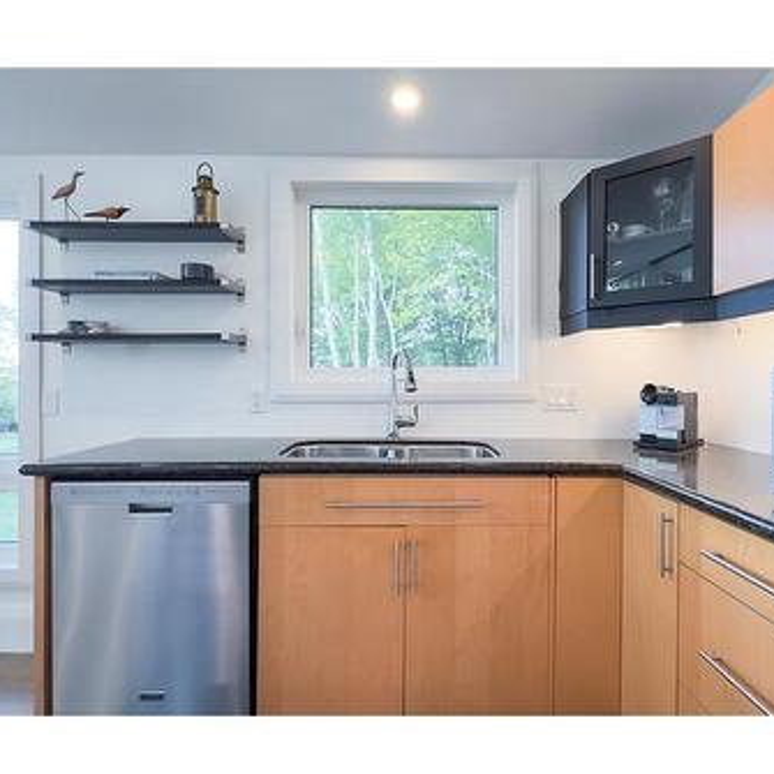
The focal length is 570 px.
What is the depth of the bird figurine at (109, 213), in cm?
233.1
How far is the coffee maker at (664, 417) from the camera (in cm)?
217.4
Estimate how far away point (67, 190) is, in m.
2.40
